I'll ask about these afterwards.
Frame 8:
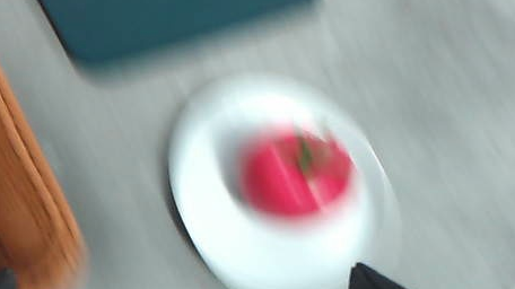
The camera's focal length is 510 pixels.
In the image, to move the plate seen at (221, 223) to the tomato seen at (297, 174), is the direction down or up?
Up
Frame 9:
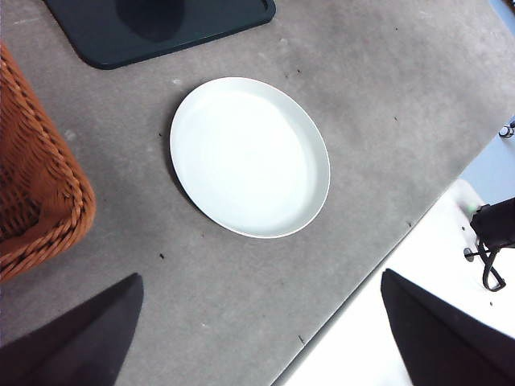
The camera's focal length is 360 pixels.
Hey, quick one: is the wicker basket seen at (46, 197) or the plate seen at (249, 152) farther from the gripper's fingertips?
The plate
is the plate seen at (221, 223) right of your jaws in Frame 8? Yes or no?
Yes
